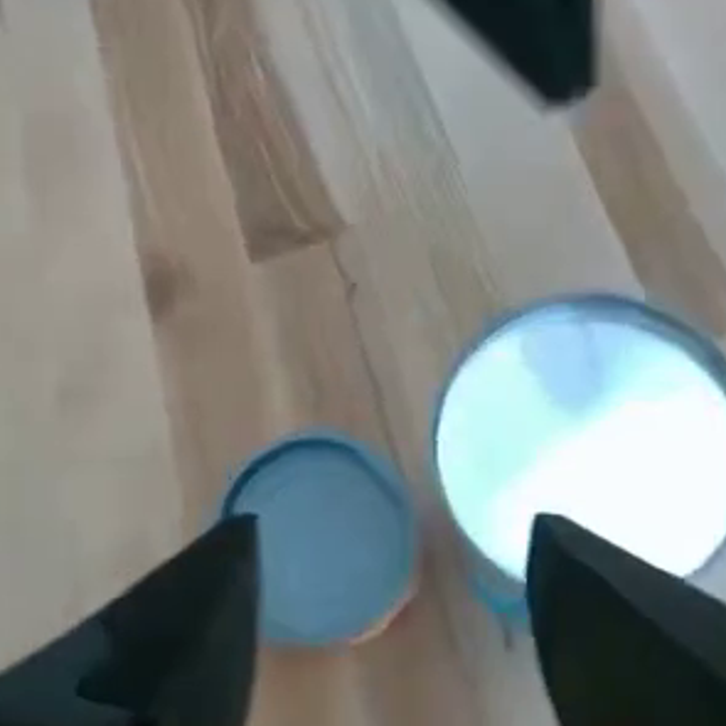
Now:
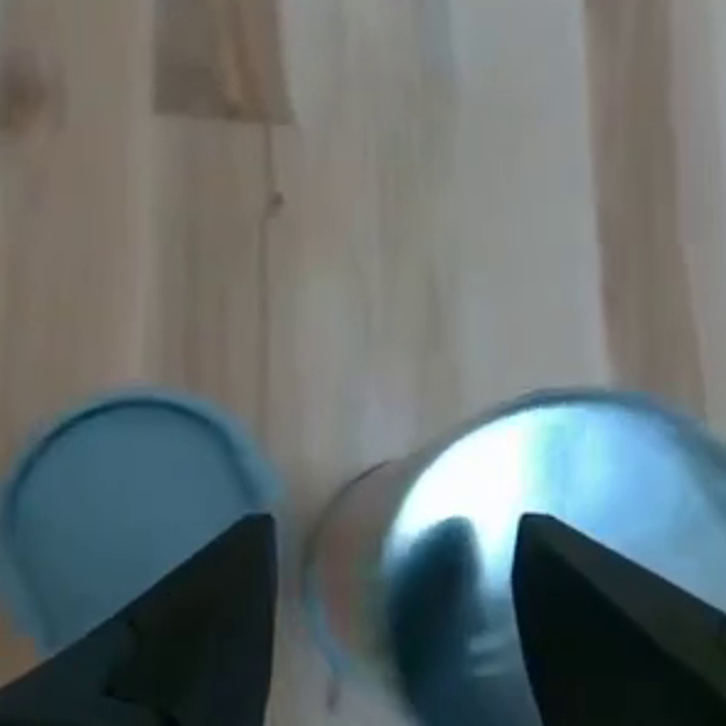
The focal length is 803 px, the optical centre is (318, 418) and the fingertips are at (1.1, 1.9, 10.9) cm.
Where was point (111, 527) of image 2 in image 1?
[293, 539]
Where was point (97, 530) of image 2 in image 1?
[284, 544]
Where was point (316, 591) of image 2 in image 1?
[469, 555]
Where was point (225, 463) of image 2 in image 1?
[359, 468]
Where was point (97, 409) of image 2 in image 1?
[260, 460]
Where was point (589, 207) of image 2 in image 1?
[594, 202]
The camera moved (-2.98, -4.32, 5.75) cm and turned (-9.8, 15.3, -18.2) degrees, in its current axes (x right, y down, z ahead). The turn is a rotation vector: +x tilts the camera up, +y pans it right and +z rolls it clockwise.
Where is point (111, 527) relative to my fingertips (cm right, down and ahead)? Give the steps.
Same point in image 1: (293, 539)
Lens distortion: small
Corrected for the turn = (293, 539) rotated by (9.8, -15.3, 18.2) degrees = (59, 355)
Shift in y = 355 - 527 = -172 px
Pixels from centre = 355 - 418 = -63 px
Depth = (focal length × move down - pixels from centre × move ahead) / shift = (803 × (-4.32) - (-63) × 5.75) / (-172) = (-3468.96 - (-362.25)) / (-172) = -3106.71 / (-172) = 18.1 cm
Right of the camera = (x - centre x) × depth / focal length = (111 - 318) × 18.1 / 803 = -4.7 cm
Down from the camera = (y - centre y) × depth / focal length = (527 - 418) × 18.1 / 803 = 2.5 cm
From the fingertips = (right, down, depth) - fingertips = (-4.7, 2.5, 18.1) - (1.1, 1.9, 10.9) = (-5.8, 0.6, 7.2) cm
Would the fingertips close on that exact spot? no
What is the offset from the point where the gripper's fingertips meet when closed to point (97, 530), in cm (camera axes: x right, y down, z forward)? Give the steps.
Same point in image 1: (284, 544)
Lens distortion: small
Corrected for the turn = (284, 544) rotated by (9.8, -15.3, 18.2) degrees = (48, 357)
Shift in y = 357 - 530 = -173 px
Pixels from centre = 357 - 418 = -61 px
Depth = (focal length × move down - pixels from centre × move ahead) / shift = (803 × (-4.32) - (-61) × 5.75) / (-173) = (-3468.96 - (-350.75)) / (-173) = -3118.21 / (-173) = 18.0 cm
Right of the camera = (x - centre x) × depth / focal length = (97 - 318) × 18.0 / 803 = -5.0 cm
Down from the camera = (y - centre y) × depth / focal length = (530 - 418) × 18.0 / 803 = 2.5 cm
From the fingertips = (right, down, depth) - fingertips = (-5.0, 2.5, 18.0) - (1.1, 1.9, 10.9) = (-6.1, 0.6, 7.1) cm
Would the fingertips close on that exact spot? no
